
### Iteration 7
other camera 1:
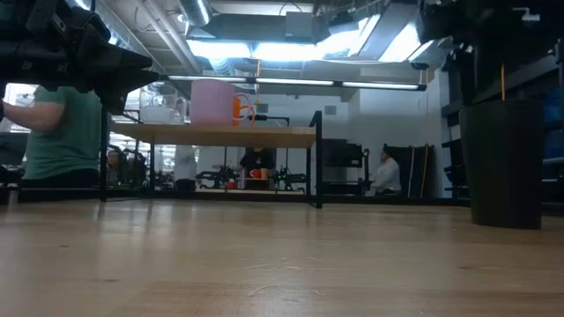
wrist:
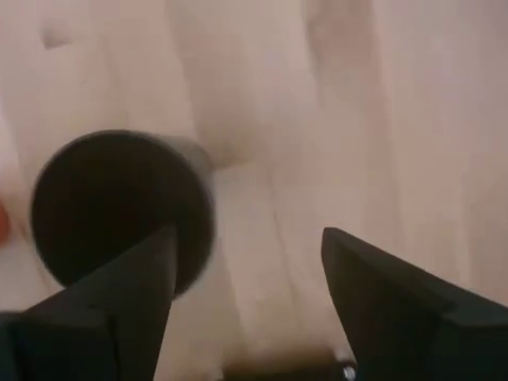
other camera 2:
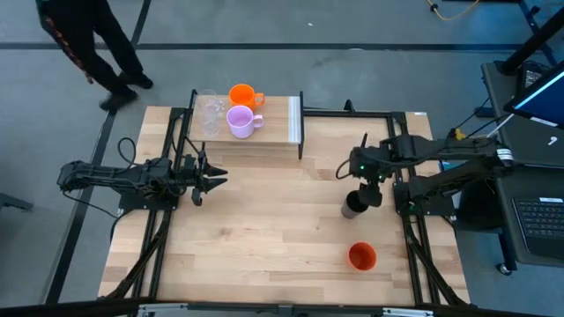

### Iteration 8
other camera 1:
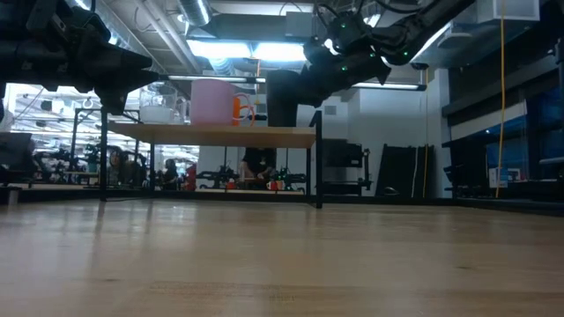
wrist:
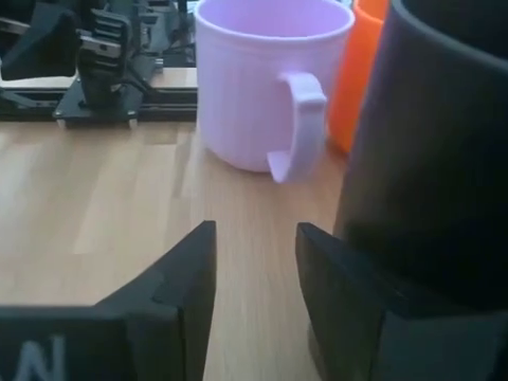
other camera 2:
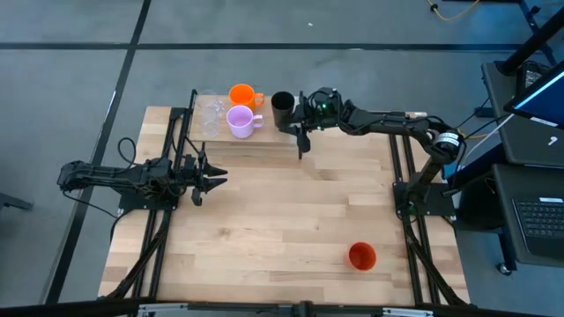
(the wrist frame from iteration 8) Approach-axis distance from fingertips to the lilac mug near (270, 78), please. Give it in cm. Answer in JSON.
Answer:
{"result_cm": 7.7}
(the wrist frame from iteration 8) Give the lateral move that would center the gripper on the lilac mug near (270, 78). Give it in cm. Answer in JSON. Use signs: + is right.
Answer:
{"right_cm": 1.2}
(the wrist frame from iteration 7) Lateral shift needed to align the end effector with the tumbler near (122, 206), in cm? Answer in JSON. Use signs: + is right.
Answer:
{"right_cm": -5.0}
